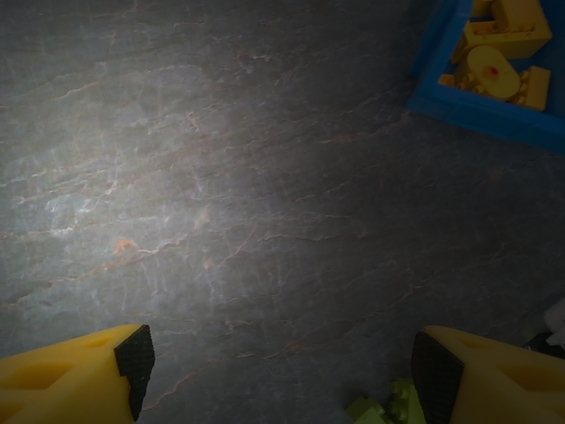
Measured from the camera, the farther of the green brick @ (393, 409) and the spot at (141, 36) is the spot at (141, 36).
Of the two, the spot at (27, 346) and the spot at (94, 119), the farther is the spot at (94, 119).
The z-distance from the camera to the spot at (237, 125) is 14 inches.
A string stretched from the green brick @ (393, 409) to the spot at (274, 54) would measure 14 inches.
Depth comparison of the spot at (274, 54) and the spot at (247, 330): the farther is the spot at (274, 54).
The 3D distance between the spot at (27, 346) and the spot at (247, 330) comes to 7 inches.
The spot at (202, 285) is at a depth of 12 inches.
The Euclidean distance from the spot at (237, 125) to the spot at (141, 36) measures 6 inches.
